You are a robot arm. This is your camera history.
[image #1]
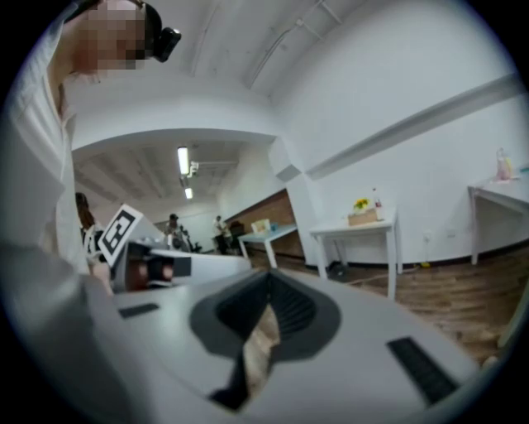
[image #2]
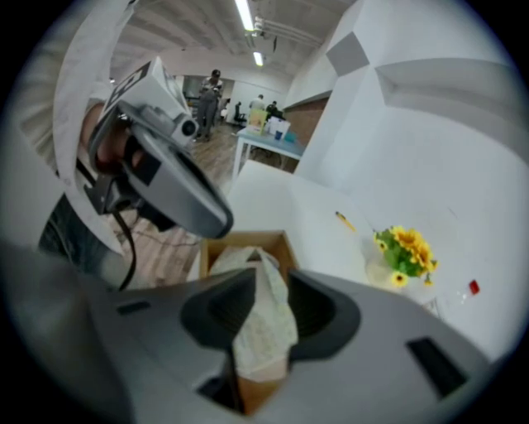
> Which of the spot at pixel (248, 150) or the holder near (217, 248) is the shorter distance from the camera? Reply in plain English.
The holder near (217, 248) is in front.
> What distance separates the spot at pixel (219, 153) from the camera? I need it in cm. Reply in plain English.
About 245 cm.
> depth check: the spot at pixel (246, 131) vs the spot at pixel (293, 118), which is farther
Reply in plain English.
Looks like the spot at pixel (293, 118).
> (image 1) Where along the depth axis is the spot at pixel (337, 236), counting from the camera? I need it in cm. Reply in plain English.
Its depth is about 99 cm.
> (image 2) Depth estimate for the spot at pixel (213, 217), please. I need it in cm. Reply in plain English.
Roughly 8 cm.
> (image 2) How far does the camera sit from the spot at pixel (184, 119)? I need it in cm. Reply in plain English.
Maybe 11 cm.
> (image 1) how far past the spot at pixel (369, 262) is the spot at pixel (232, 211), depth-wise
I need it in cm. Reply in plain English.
Something like 341 cm.
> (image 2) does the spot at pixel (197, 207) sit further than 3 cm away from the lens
Yes.
